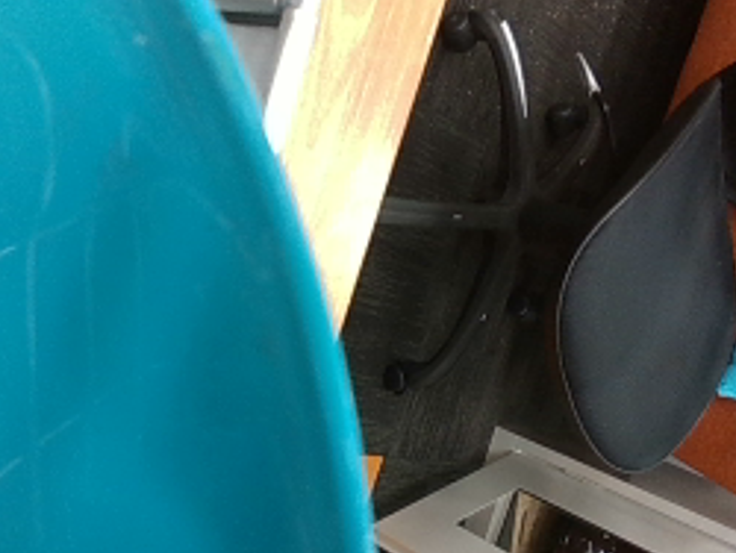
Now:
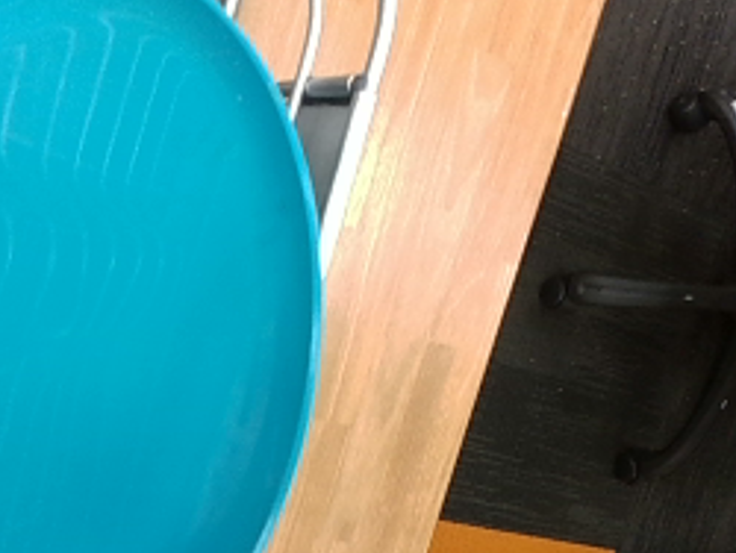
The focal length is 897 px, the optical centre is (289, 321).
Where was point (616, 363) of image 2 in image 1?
[389, 280]
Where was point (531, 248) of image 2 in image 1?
hidden
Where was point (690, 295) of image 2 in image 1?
[459, 214]
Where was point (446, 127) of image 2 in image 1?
[309, 49]
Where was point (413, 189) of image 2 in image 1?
hidden
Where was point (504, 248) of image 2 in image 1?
[365, 193]
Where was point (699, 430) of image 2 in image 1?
[461, 342]
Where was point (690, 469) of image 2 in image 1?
[449, 376]
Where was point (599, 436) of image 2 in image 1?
[371, 351]
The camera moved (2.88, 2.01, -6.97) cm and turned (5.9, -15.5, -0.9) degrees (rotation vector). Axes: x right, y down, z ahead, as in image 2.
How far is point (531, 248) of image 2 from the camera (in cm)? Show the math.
In image 1: hidden, so can't triangulate
Estimated depth ≈ 134.8 cm
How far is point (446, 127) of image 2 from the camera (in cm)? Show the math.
In image 1: (309, 49)
Lens distortion: small
Corrected for the turn = (309, 49) rotated by (-5.9, 15.5, 0.9) degrees = (560, 140)
Parallax in x = 560 − 446 = 114 px
Pixels from centre = 560 − 289 = 271 px
Depth = (focal length × move right − pixels from centre × move ahead) ÷ parallax = (897 × 2.88 − 271 × (-6.97)) ÷ 114 = (2583.36 − (-1888.87)) ÷ 114 = 4472.23 ÷ 114 = 39.2 cm
